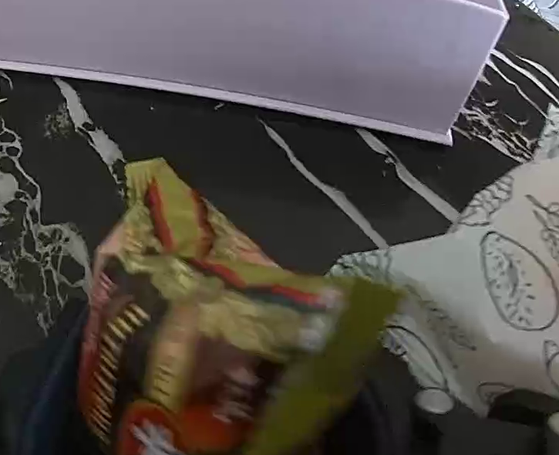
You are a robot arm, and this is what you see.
Operator: Of the point at [215, 61] and the green snack packet at [216, 363], which is a longer way from the camera? Write 'can't see it' for anything that's not in the picture.
Robot: point at [215, 61]
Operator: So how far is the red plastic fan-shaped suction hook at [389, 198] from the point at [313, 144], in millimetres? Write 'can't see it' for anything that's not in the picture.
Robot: can't see it
Operator: Work out whether the point at [112, 263] or the point at [399, 108] is the more distant one.
Robot: point at [399, 108]
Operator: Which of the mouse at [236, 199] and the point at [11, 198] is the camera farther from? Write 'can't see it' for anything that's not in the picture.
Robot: can't see it
Operator: Give a pixel on the box, and its distance along the optical axis in millimetres. Write 'can't see it' for anything that's not in the picture.
Robot: [223, 31], 141 millimeters
